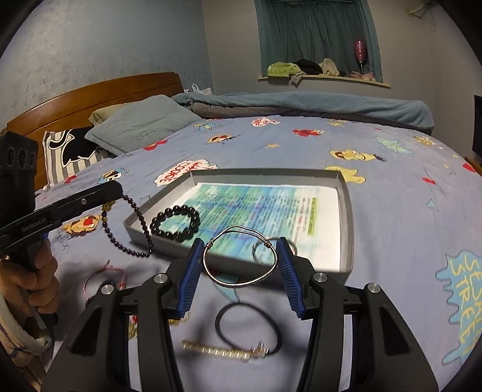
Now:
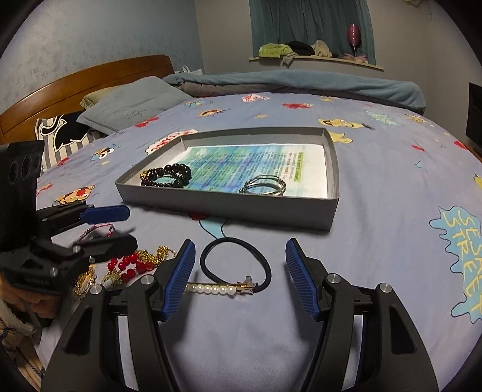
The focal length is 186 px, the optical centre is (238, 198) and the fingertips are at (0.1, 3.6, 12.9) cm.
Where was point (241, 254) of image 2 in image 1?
[254, 319]
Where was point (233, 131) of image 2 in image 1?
[245, 170]
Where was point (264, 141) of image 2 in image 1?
[277, 181]
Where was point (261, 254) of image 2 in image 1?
[272, 320]
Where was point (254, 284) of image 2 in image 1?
[266, 349]
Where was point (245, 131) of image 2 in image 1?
[257, 171]
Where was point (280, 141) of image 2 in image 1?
[293, 183]
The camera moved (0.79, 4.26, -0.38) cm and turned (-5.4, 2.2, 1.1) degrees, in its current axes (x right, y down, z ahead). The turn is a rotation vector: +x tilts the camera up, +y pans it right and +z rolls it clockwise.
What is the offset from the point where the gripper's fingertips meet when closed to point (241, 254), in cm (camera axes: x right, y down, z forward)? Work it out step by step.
In image 1: (254, 319)
Lens distortion: too large to triangulate
Estimated depth ≈ 14.6 cm
Right of the camera = (x − centre x) × depth / focal length = (241 − 238) × 14.6 / 186 = 0.2 cm
Down from the camera = (y − centre y) × depth / focal length = (254 − 198) × 14.6 / 186 = 4.4 cm
From the fingertips = (right, down, depth) − fingertips = (0.2, 4.4, 14.6) − (0.1, 3.6, 12.9) = (0.1, 0.8, 1.7) cm
Between the fingers? maybe
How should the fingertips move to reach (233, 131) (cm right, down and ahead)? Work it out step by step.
In image 1: (245, 170)
Lens distortion: too large to triangulate
Estimated depth ≈ 32.7 cm
Right of the camera ≈ -0.9 cm
Down from the camera ≈ -12.3 cm
From the fingertips = (right, down, depth) − fingertips = (-0.9, -12.3, 32.7) − (0.1, 3.6, 12.9) = (-1.0, -15.9, 19.8) cm
Between the fingers? no
